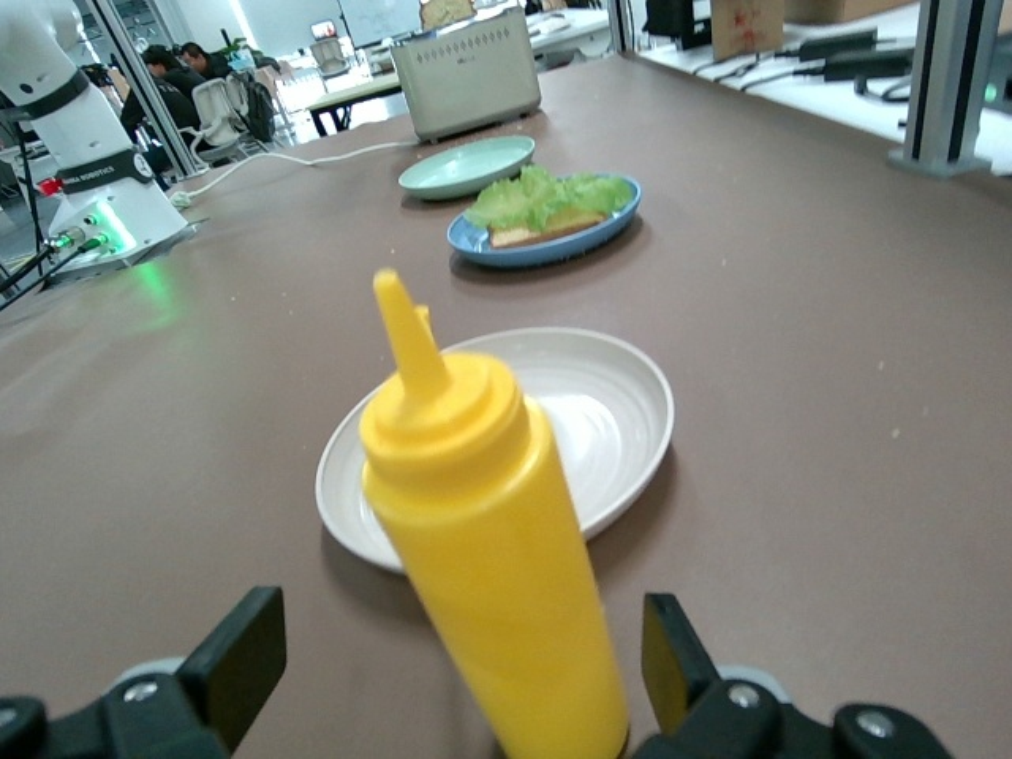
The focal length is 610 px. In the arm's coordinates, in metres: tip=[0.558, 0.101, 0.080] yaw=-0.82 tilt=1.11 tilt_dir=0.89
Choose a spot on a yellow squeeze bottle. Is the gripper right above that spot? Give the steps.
Yellow squeeze bottle: at (465, 489)
Going straight down, the gripper lands at: (469, 604)
Error right in the picture ≈ 0.015 m
Error up in the picture ≈ -0.010 m (measured parallel to the ground, though from here the point appears above the landing spot)
Picture right, in the arm's axes = (cos(yaw), sin(yaw)) = (cos(-0.82), sin(-0.82)) = (0.682, -0.731)
Picture up, in the arm's axes = (-sin(yaw), cos(yaw)) = (0.731, 0.682)
Move = error right * picture right + error up * picture up = 0.015 * (0.682, -0.731) + (-0.010) * (0.731, 0.682) = (0.003, -0.018) m
Target = tip + move = (0.558, 0.101) + (0.003, -0.018) = (0.561, 0.083) m
Distance to move = sqrt(0.003^2 + (-0.018)^2) = 0.018 m
Lined up (within 0.02 m)? 0.018 < 0.02, so yes
